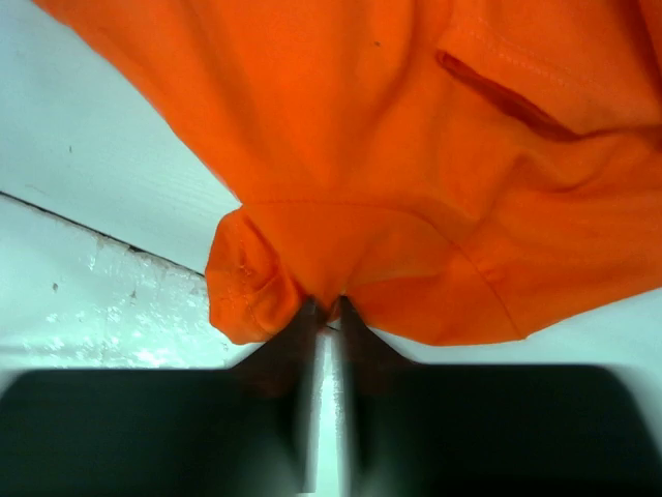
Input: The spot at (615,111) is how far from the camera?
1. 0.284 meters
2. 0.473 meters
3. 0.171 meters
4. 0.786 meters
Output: 3
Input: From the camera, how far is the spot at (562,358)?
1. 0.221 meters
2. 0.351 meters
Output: 1
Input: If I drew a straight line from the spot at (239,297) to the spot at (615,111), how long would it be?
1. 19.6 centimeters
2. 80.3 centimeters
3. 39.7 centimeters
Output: 1
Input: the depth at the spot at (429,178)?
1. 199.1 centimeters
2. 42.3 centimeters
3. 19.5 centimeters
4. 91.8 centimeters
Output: 3
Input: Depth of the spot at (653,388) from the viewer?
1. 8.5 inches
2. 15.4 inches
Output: 1
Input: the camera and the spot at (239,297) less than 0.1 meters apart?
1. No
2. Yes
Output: 1
